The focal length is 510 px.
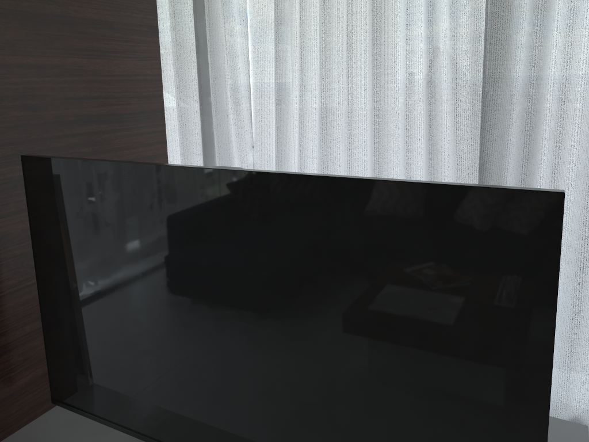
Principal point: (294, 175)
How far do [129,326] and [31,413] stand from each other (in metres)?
0.56

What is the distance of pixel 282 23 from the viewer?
234cm

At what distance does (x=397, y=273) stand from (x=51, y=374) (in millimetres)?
1072

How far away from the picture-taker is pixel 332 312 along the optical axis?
943 millimetres

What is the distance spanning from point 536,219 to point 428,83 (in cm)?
140

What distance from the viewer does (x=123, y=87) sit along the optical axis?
1706 millimetres

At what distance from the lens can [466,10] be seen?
2.02 metres

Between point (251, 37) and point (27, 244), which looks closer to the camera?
point (27, 244)

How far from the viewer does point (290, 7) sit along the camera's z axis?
2359 mm

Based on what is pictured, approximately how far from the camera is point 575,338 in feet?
6.46

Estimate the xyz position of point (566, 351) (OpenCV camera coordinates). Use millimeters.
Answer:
(1067, 688, 1991)

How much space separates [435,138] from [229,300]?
1.34m

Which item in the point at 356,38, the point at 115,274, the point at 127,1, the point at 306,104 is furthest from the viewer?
the point at 306,104

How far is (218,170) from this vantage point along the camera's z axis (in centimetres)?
101

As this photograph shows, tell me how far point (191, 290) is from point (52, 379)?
63 centimetres

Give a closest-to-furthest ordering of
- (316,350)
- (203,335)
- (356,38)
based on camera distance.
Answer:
(316,350)
(203,335)
(356,38)

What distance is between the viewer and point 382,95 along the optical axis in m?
2.19

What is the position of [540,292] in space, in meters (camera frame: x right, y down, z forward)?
(0.37, 0.18, 0.76)

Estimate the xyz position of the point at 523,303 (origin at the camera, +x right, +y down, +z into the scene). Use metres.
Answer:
(0.35, 0.20, 0.78)

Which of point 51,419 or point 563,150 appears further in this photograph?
point 563,150

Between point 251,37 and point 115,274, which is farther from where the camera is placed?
point 251,37

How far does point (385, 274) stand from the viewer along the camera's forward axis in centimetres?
88

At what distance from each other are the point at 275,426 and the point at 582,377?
5.12ft
